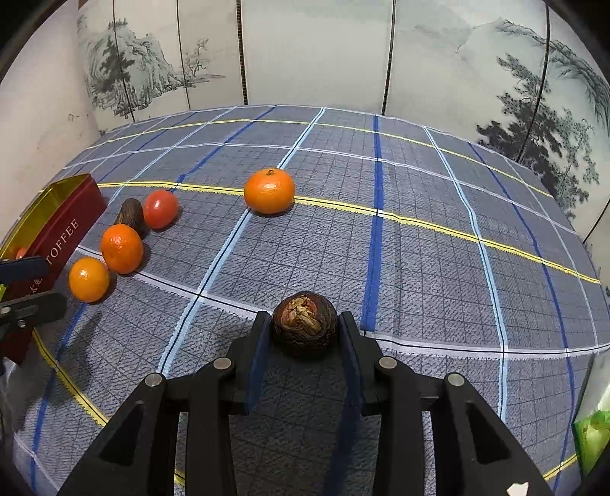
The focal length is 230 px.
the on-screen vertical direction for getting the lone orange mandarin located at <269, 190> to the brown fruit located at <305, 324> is down
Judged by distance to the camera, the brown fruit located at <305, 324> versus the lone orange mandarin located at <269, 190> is closer.
